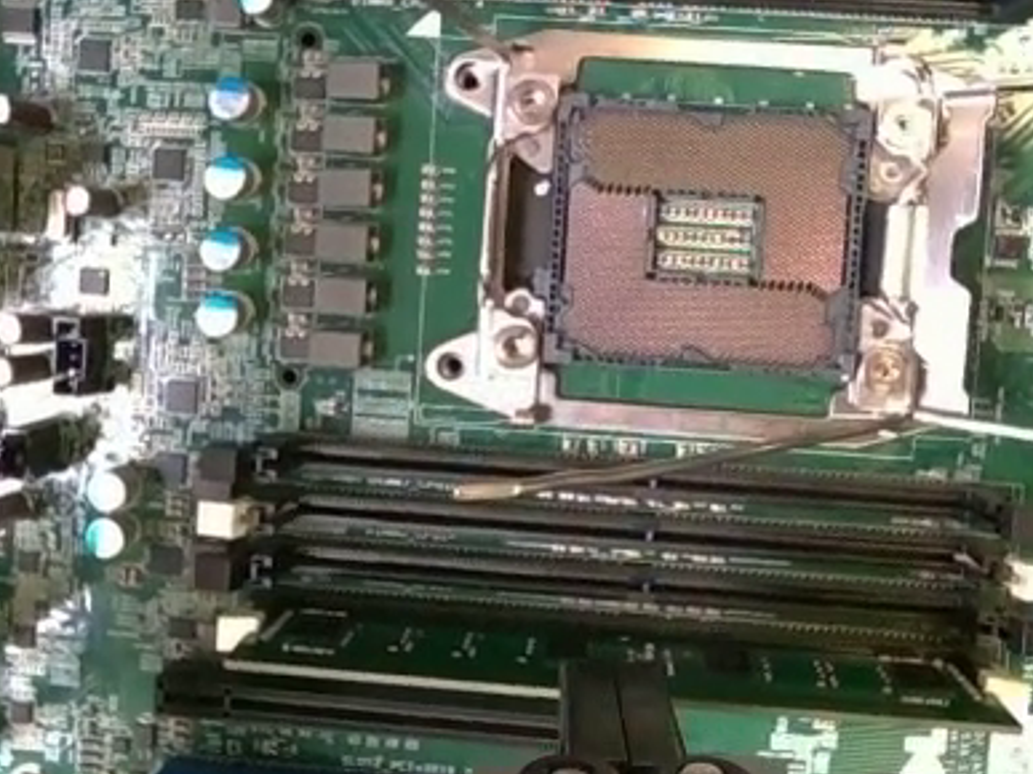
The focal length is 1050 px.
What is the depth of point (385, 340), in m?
0.21
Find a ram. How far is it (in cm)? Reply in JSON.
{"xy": [834, 660], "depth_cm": 19.5}
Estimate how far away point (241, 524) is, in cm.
19.4
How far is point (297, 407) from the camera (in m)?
0.21
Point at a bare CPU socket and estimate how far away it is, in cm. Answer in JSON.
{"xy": [711, 236], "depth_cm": 20.2}
